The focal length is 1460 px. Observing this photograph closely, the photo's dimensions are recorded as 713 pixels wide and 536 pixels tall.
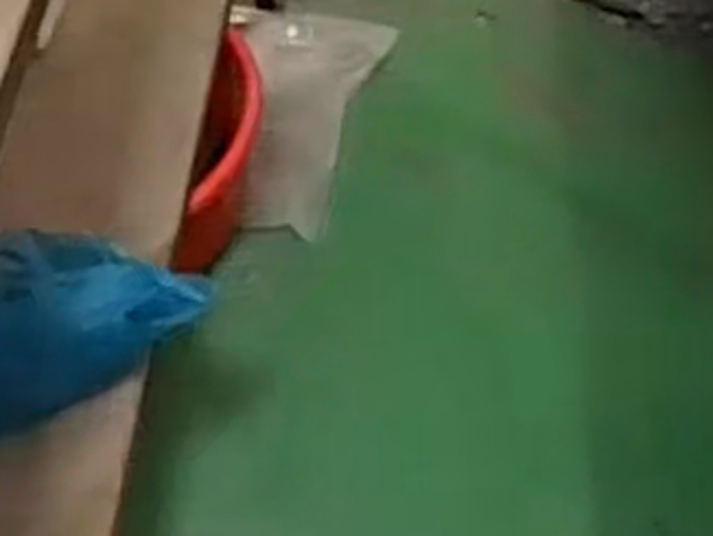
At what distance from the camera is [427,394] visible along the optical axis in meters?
1.55

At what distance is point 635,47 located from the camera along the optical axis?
5.452ft

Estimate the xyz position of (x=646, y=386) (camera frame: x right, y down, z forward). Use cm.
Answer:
(30.1, 12.3, 150.8)

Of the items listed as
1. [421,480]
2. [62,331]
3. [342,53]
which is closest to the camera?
[62,331]

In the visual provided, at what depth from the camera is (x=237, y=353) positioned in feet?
5.13

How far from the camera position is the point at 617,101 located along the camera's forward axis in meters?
1.66

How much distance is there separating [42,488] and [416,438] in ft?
1.41

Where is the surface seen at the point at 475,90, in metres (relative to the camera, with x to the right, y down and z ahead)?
(0.144, -0.215, 1.755)

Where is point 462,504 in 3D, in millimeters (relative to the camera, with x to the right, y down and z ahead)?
(107, 237, 1481)

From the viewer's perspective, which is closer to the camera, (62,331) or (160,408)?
(62,331)

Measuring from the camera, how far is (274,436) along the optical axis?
152.2 cm

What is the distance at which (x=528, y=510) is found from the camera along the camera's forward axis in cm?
146.1

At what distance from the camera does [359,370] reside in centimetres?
156.8

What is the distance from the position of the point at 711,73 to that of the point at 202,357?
0.66m

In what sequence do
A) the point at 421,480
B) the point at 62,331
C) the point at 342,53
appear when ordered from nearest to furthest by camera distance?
the point at 62,331 < the point at 421,480 < the point at 342,53

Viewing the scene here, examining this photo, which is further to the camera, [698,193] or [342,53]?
[342,53]

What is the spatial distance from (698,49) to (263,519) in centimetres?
72.6

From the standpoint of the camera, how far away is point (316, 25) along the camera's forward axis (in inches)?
73.45

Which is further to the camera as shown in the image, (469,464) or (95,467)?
(469,464)

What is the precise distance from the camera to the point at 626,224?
1.62m

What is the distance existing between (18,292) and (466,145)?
25.86 inches

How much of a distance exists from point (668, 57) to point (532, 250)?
275 millimetres

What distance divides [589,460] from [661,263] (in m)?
0.25
